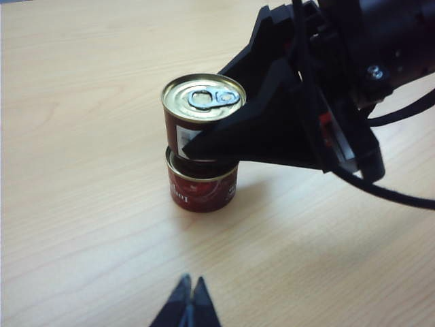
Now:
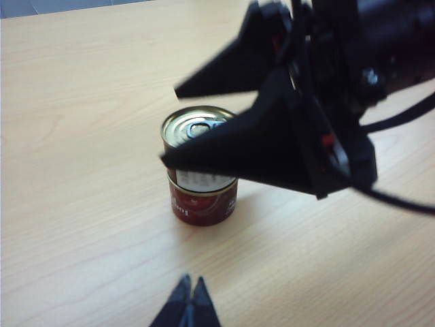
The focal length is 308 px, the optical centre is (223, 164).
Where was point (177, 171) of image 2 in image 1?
moved
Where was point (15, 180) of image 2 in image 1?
[10, 169]
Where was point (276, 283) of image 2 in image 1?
[277, 272]
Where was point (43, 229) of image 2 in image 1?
[40, 217]
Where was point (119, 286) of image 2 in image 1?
[118, 275]
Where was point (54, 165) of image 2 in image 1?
[51, 153]
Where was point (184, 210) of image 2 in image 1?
[184, 197]
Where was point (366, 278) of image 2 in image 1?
[368, 267]
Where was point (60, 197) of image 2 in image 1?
[56, 185]
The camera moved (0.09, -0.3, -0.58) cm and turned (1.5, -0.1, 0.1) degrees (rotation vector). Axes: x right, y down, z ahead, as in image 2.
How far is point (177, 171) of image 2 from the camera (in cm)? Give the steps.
In image 1: it moved, so can't triangulate
Depth ~ 20.0 cm
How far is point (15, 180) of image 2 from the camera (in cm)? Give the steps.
In image 1: (10, 169)
Lens distortion: small
With the camera's turn undone = (10, 169) rotated by (-1.5, 0.1, -0.1) degrees = (11, 177)
Parallax in x = 11 - 15 = -4 px, too small to triangulate
Depth ~ 26.9 cm
